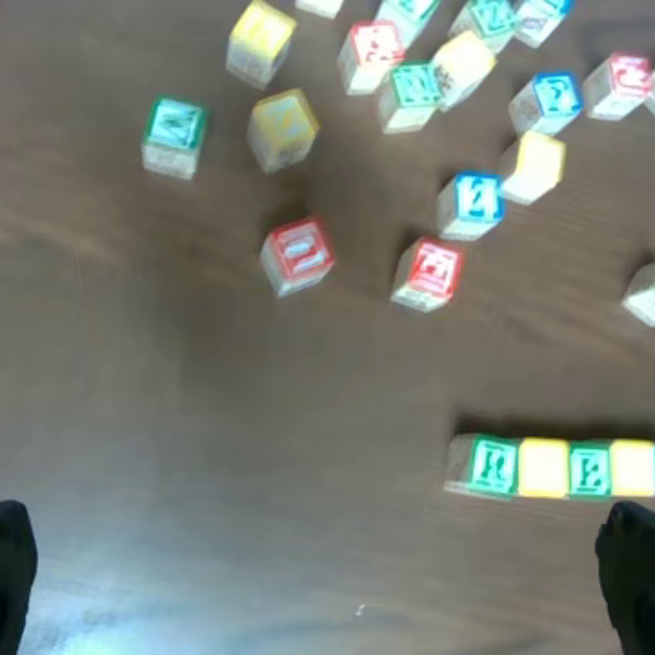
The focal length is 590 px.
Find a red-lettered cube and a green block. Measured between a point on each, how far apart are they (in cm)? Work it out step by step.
Red-lettered cube: at (297, 257), depth ≈ 33.6 cm
Green block: at (588, 453), depth ≈ 35.0 cm
Offset in the image plane ≈ 20.7 cm
Depth offset = 35.0 − 33.6 = 1.4 cm
Distance = √(offset in the image plane² + depth offset²) = √(20.7² + 1.4²) = 20.7 cm
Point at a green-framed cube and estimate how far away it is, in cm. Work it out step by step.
Pixel: (175, 126)
Edges: (164, 172), (183, 102)
Apparent size = √((183 − 164)² + (172 − 102)²) = 73 px
Physical size ≈ 4.2 cm
Depth = focal length × physical size / apparent size = 590 × 4.2 / 73 = 33.9 cm
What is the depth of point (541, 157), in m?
0.39
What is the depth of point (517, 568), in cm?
35.7
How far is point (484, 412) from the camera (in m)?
0.37
